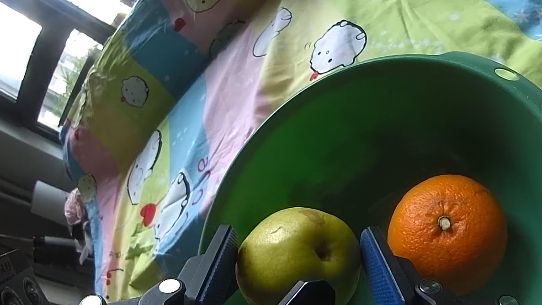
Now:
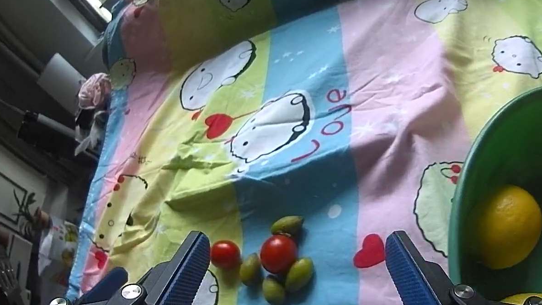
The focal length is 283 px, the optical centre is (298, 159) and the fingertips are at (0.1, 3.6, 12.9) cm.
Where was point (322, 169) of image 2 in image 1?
[191, 236]
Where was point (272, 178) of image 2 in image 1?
[169, 250]
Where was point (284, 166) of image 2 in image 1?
[173, 239]
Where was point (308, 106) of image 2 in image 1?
[187, 181]
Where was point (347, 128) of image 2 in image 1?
[204, 194]
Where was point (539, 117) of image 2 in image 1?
[310, 124]
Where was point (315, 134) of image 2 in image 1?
[189, 206]
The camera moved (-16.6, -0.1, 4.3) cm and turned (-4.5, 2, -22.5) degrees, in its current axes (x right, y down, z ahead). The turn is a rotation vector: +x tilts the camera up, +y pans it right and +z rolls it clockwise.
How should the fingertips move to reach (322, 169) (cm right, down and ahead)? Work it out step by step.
Match in image 1: (191, 236)
Lens distortion: too large to triangulate
Estimated depth ≈ 24.4 cm
Right of the camera = (x − centre x) × depth / focal length = (322 − 298) × 24.4 / 283 = 2.1 cm
Down from the camera = (y − centre y) × depth / focal length = (169 − 159) × 24.4 / 283 = 0.9 cm
Offset = (right, down, depth) − fingertips = (2.1, 0.9, 24.4) − (0.1, 3.6, 12.9) = (2.0, -2.7, 11.5) cm
Between the fingers? no
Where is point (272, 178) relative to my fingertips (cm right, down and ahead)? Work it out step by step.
Match in image 1: (169, 250)
Lens distortion: too large to triangulate
Estimated depth ≈ 25.6 cm
Right of the camera = (x − centre x) × depth / focal length = (272 − 298) × 25.6 / 283 = -2.4 cm
Down from the camera = (y − centre y) × depth / focal length = (178 − 159) × 25.6 / 283 = 1.7 cm
Offset = (right, down, depth) − fingertips = (-2.4, 1.7, 25.6) − (0.1, 3.6, 12.9) = (-2.5, -1.9, 12.7) cm
Between the fingers? no
